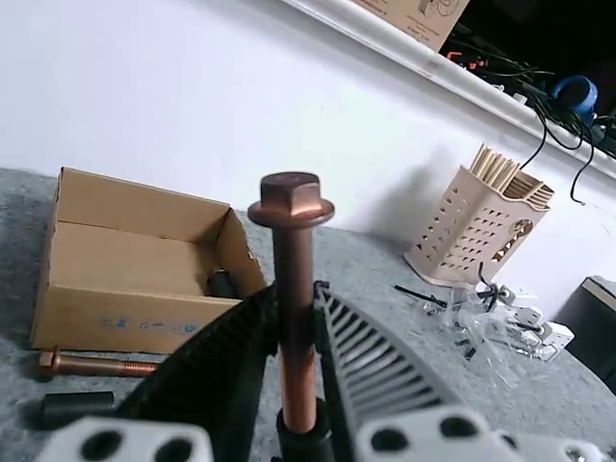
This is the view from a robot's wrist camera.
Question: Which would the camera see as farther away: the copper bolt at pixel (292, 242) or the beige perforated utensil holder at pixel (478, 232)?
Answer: the beige perforated utensil holder

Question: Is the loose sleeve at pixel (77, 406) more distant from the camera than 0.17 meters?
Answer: yes

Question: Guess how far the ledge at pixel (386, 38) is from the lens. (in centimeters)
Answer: 48.0 centimeters

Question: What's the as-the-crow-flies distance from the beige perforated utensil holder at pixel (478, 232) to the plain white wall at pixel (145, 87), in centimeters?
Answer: 44.9 centimeters

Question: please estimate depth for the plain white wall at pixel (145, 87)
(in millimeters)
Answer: 418 millimeters

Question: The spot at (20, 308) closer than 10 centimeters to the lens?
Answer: no

